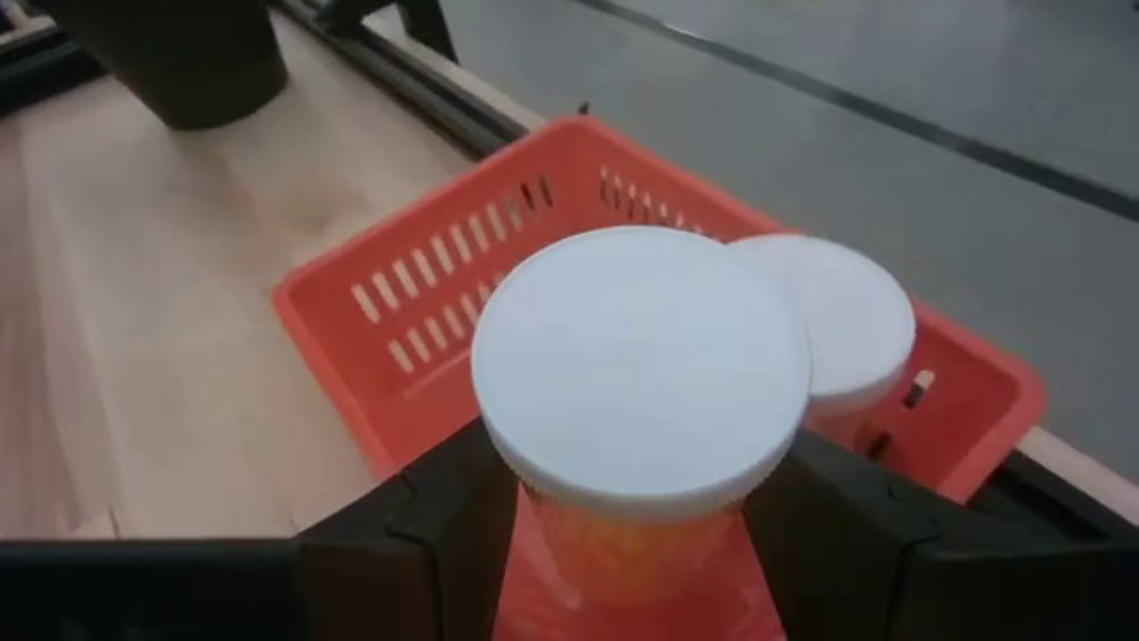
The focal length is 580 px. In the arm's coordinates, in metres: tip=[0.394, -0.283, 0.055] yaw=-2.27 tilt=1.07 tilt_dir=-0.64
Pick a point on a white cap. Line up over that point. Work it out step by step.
White cap: at (641, 365)
Where the gripper would land: (627, 422)
Error right in the image ~ 0.002 m
Error up in the image ~ -0.012 m (as if seen from straight overhead; perspective puts the point's pixel above the landing spot)
Image right, in the arm's axes = (cos(yaw), sin(yaw)) = (cos(-2.27), sin(-2.27)) = (-0.644, -0.765)
Image up, in the arm's axes = (-sin(yaw), cos(yaw)) = (0.765, -0.644)
Move = error right * image right + error up * image up = 0.002 * (-0.644, -0.765) + (-0.012) * (0.765, -0.644) = (-0.010, 0.006) m
Target = tip + move = (0.394, -0.283) + (-0.010, 0.006) = (0.384, -0.277) m
Distance to move = sqrt((-0.010)**2 + 0.006**2) = 0.012 m
Lined up already (within 0.02 m)? 0.012 < 0.02, so yes
